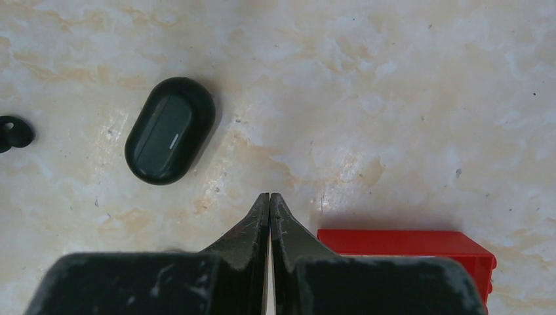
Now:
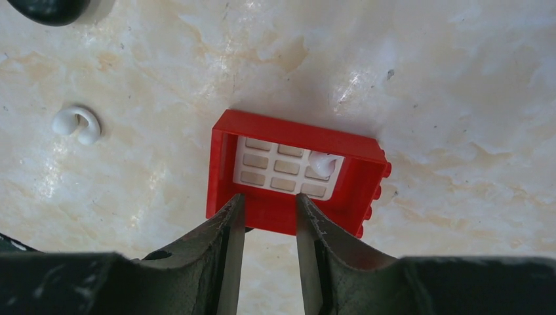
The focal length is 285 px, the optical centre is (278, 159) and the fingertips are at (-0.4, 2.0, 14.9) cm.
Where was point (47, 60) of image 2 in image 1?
[146, 213]
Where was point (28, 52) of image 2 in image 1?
[129, 209]
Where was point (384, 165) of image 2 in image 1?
[489, 258]
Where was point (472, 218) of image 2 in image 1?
out of view
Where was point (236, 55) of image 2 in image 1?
[322, 180]
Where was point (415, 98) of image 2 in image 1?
[485, 188]
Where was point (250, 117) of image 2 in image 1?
[341, 234]
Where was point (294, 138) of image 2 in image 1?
[386, 247]
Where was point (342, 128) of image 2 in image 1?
[426, 228]
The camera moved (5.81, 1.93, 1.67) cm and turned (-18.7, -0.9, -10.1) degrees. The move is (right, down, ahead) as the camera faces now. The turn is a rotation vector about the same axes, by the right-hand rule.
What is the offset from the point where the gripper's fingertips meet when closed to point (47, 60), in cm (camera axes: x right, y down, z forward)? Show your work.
Match in image 1: (146, 213)
Lens distortion: small
Without the rotation = (146, 213) rotated by (18.7, 0.9, 10.1) degrees = (152, 96)
Parallax in x = 152 - 47 = 105 px
Pixels from centre = 152 - 278 = -126 px
Depth = (focal length * move right - pixels from centre * move ahead) / parallax = (285 * 5.81 - (-126) * 1.67) / 105 = (1655.85 - (-210.42)) / 105 = 1866.27 / 105 = 17.8 cm
Right of the camera ~ -14.7 cm
Down from the camera ~ -6.3 cm
From the fingertips = (right, down, depth) - fingertips = (-14.7, -6.3, 17.8) - (-0.4, 2.0, 14.9) = (-14.3, -8.3, 2.9) cm
If I closed now, would that point be between the fingertips? no
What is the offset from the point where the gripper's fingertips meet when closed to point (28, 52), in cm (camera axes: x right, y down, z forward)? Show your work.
Match in image 1: (129, 209)
Lens distortion: small
Without the rotation = (129, 209) rotated by (18.7, 0.9, 10.1) degrees = (135, 89)
Parallax in x = 135 - 28 = 107 px
Pixels from centre = 135 - 278 = -143 px
Depth = (focal length * move right - pixels from centre * move ahead) / parallax = (285 * 5.81 - (-143) * 1.67) / 107 = (1655.85 - (-238.81)) / 107 = 1894.66 / 107 = 17.7 cm
Right of the camera ~ -15.8 cm
Down from the camera ~ -6.8 cm
From the fingertips = (right, down, depth) - fingertips = (-15.8, -6.8, 17.7) - (-0.4, 2.0, 14.9) = (-15.4, -8.8, 2.8) cm
If I closed now, would that point be between the fingertips? no
